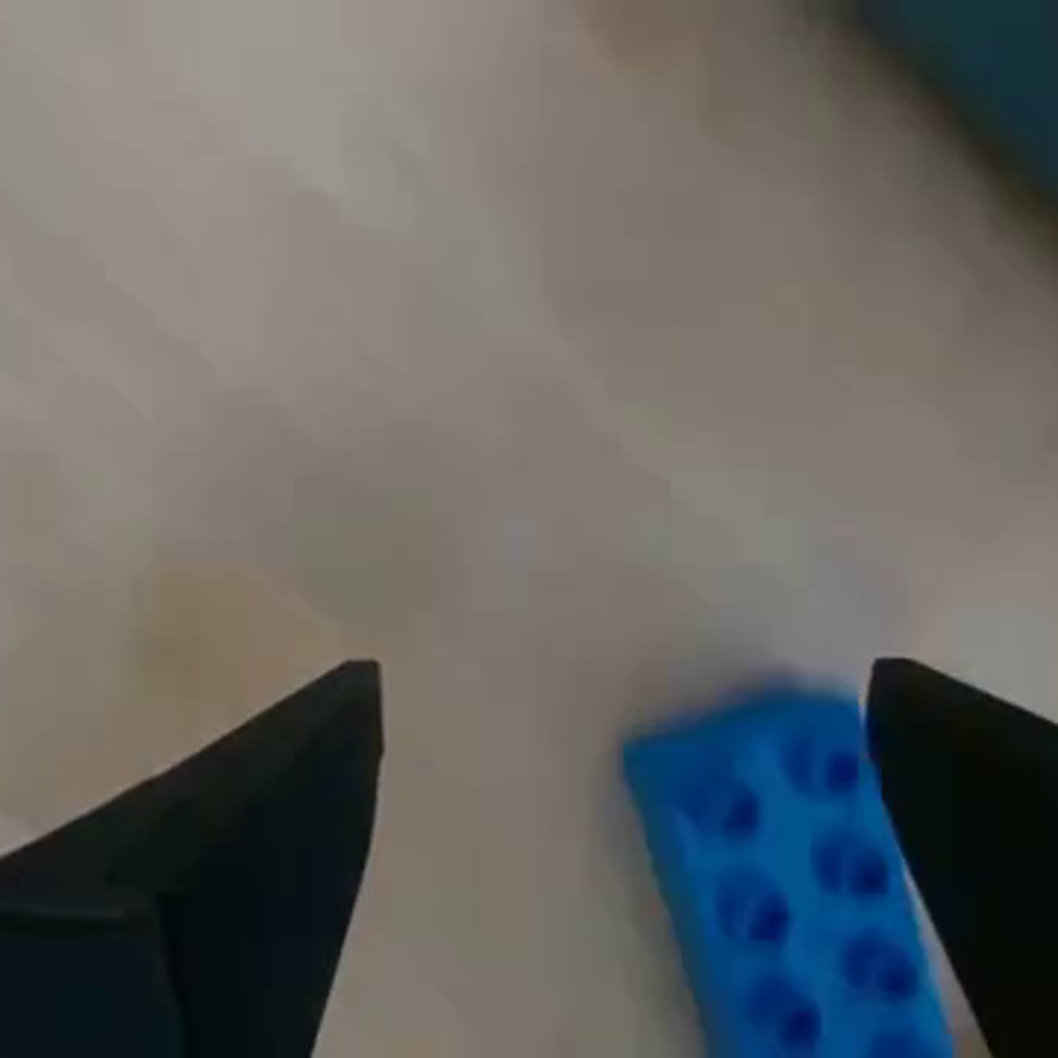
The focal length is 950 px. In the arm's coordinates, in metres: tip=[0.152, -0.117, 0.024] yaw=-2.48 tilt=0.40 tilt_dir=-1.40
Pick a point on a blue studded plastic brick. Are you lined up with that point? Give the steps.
Blue studded plastic brick: pixel (774, 850)
Going straight down, the gripper lands at: (558, 652)
Offset right in the picture ≈ 0.026 m
Offset up in the picture ≈ -0.025 m
Picture right, in the arm's axes = (cos(yaw), sin(yaw)) = (cos(-2.48), sin(-2.48)) = (-0.789, -0.614)
Picture up, in the arm's axes = (-sin(yaw), cos(yaw)) = (0.614, -0.789)
Move = offset right · picture right + offset up · picture up = 0.026 · (-0.789, -0.614) + (-0.025) · (0.614, -0.789) = (-0.036, 0.004) m
New position = tip + move = (0.152, -0.117) + (-0.036, 0.004) = (0.116, -0.113) m
Distance to move = √((-0.036)² + 0.004²) = 0.036 m
Lined up (within 0.02 m)? 0.036 ≥ 0.02, so no
